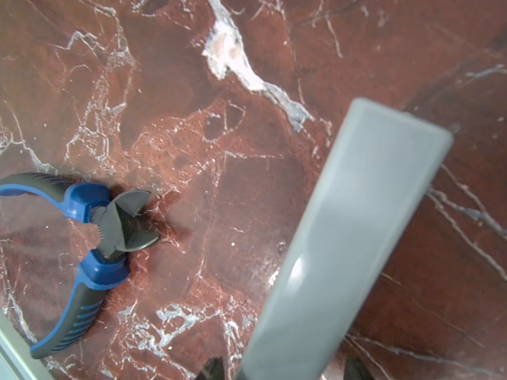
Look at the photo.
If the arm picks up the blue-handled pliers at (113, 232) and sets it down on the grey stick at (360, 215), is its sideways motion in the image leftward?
no
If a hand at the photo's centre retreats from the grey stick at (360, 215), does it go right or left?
left
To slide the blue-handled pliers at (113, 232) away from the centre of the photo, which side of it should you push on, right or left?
right
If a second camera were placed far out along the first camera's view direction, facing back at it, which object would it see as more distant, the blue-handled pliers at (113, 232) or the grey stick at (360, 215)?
the grey stick
